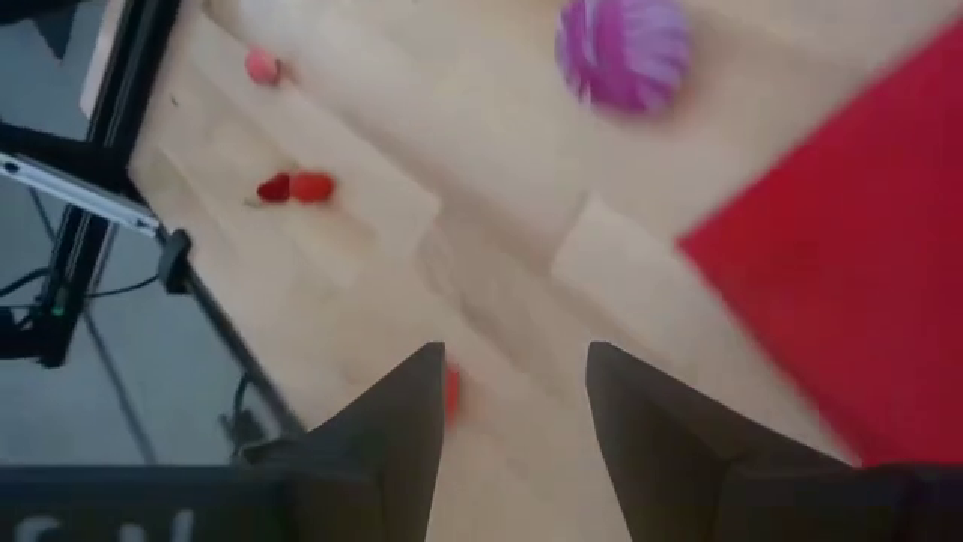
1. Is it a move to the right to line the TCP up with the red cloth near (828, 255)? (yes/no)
yes
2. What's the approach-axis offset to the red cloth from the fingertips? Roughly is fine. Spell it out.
six centimetres
